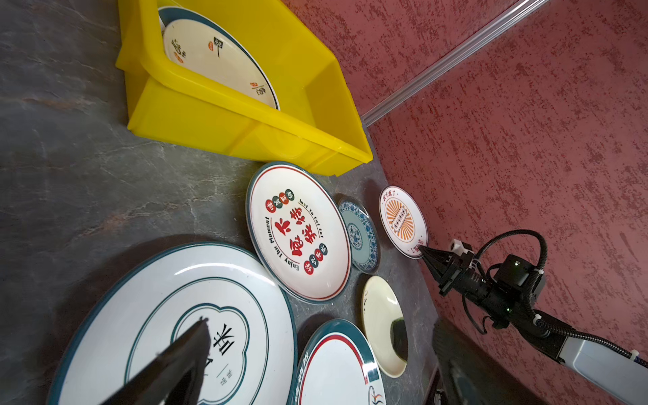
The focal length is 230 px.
**The plastic bin located at (185, 110) sits toward which compass direction, west or east, if this photo was taken with the camera level and looking north?**
West.

**Mirror this picture across its horizontal midline: is the plastic bin located at (185, 110) now left or right of centre?**
Left.

